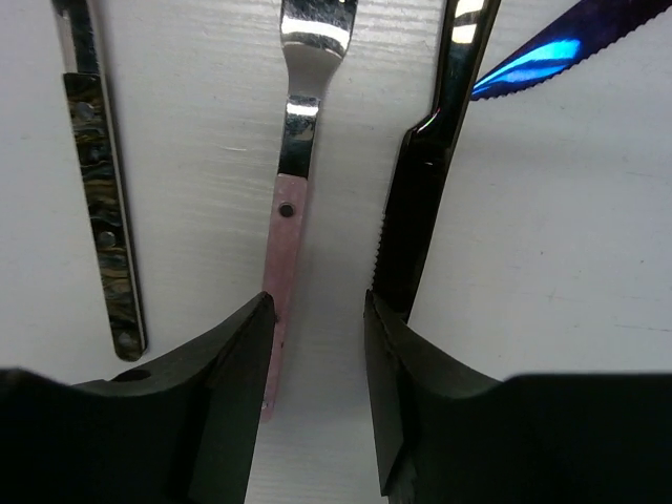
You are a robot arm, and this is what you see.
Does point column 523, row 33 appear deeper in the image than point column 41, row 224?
no
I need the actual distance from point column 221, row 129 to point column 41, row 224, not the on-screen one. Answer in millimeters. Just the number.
85
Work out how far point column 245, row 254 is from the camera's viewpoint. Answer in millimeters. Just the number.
166
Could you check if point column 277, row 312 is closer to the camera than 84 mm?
no
